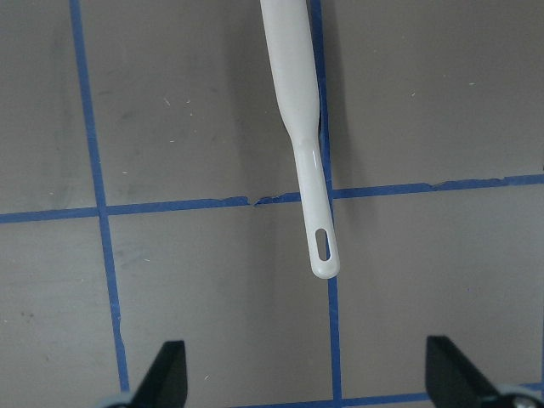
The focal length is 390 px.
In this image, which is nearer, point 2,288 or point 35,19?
point 35,19

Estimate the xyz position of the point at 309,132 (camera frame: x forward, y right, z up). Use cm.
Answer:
(34.7, 3.2, 6.5)

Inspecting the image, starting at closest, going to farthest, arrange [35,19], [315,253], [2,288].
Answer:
1. [315,253]
2. [35,19]
3. [2,288]

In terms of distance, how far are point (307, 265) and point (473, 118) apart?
0.229 m

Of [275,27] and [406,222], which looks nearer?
[275,27]

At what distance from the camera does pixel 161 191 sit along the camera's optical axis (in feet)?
1.348

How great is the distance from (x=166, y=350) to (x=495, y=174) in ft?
1.291

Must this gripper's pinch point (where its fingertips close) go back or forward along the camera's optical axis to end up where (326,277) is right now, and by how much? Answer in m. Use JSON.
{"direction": "forward", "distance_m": 0.174}

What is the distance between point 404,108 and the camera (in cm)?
40.0

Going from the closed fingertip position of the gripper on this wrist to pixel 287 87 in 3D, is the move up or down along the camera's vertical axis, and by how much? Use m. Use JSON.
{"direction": "up", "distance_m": 0.161}

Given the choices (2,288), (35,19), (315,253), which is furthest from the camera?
(2,288)

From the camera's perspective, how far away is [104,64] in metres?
0.391

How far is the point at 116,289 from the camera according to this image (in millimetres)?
426

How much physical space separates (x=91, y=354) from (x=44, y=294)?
84 mm

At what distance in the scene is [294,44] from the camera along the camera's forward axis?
339 mm

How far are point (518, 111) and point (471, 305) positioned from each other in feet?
0.693

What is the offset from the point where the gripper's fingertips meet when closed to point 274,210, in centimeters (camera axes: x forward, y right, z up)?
(25.5, -1.0, 5.3)

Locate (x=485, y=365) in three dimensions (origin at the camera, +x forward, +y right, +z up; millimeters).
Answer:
(444, 241, -181)

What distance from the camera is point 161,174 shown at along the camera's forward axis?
408 mm

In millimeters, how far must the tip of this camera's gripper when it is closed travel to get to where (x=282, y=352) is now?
298

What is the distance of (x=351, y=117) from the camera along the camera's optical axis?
0.401 metres

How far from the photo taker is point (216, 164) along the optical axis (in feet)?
1.337

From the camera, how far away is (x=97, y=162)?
0.406 m

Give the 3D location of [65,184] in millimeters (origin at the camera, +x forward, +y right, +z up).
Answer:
(409, -216, 21)

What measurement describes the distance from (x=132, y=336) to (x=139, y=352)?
2.1 centimetres

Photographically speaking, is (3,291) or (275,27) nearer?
(275,27)

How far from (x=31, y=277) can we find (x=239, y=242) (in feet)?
0.745
